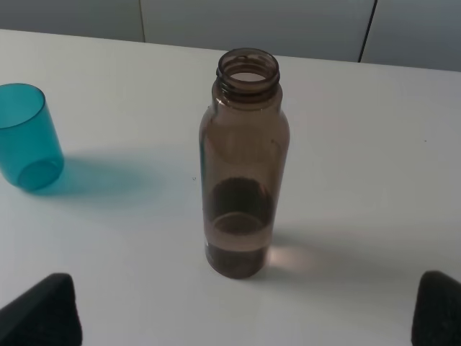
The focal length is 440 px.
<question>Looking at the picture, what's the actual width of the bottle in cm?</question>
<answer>6.1 cm</answer>
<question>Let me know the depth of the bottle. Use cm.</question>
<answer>29.6 cm</answer>
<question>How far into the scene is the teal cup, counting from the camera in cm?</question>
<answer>42.0 cm</answer>
